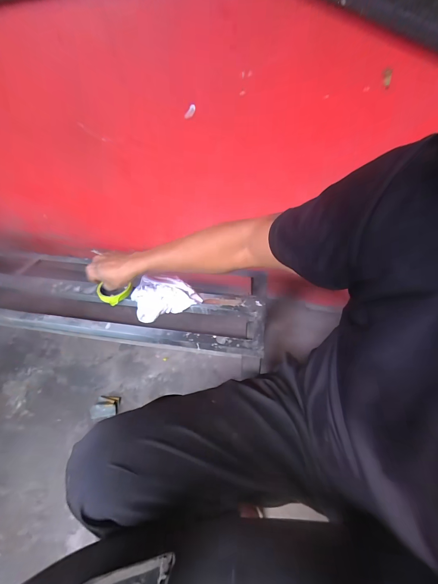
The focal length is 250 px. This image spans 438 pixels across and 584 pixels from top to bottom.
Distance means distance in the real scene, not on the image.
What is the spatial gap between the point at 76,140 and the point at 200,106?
55.7 cm

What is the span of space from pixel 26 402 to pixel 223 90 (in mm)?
1081

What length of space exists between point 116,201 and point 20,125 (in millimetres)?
399

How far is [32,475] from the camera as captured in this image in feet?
2.290

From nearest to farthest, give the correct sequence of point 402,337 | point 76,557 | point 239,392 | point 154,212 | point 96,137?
1. point 402,337
2. point 76,557
3. point 239,392
4. point 96,137
5. point 154,212

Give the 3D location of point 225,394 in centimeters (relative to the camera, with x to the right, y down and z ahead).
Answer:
(1.1, 16.8, 41.1)

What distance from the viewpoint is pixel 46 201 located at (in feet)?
3.706

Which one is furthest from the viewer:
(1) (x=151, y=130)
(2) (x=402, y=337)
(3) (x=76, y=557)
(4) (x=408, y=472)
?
(1) (x=151, y=130)

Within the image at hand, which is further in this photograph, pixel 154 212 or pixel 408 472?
pixel 154 212

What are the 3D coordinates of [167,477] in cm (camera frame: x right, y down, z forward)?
(-6.3, 22.7, 30.5)

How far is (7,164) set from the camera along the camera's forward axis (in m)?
1.054

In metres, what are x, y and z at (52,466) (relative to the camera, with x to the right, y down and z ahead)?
(-0.472, 0.495, 0.709)

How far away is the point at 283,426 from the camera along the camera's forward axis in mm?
391

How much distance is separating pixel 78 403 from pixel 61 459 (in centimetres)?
15.7

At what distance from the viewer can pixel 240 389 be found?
1.375ft

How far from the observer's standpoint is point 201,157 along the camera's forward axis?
2.772 feet

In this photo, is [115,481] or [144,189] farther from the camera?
[144,189]

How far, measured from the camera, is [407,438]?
0.225 metres

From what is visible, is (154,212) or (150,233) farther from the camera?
(150,233)

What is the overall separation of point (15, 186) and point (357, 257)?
4.701ft

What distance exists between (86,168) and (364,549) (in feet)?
4.128

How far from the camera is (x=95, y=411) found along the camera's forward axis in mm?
787

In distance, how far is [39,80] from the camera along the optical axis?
2.531ft
